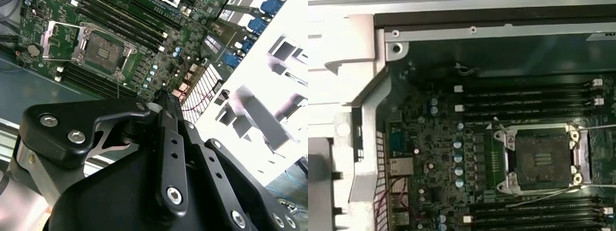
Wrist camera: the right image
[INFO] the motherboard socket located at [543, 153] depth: 361 millimeters.
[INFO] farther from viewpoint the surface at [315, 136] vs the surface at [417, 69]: The surface at [315, 136].
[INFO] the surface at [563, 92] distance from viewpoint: 371 millimeters.
